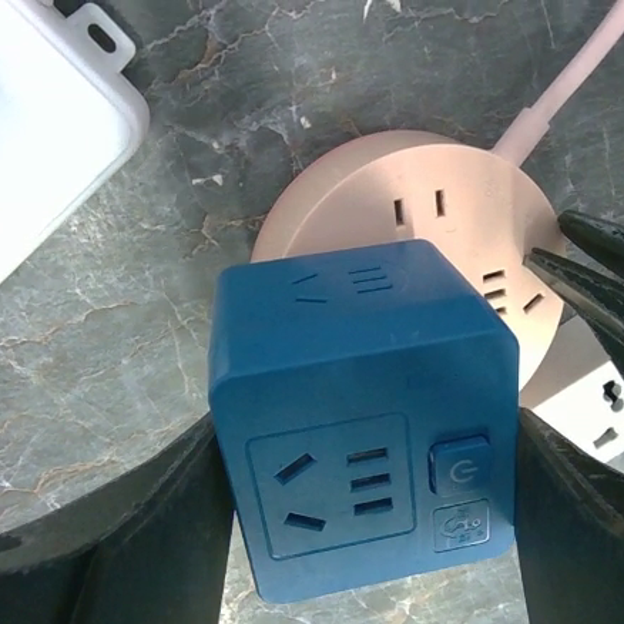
**If a vertical line swept across the image from right to left, which would it hit last: the white power strip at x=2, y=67 or the blue cube plug?**
The white power strip.

**In the camera view, does sliding the blue cube plug away from the white power strip mean moving it left or right?**
Right.

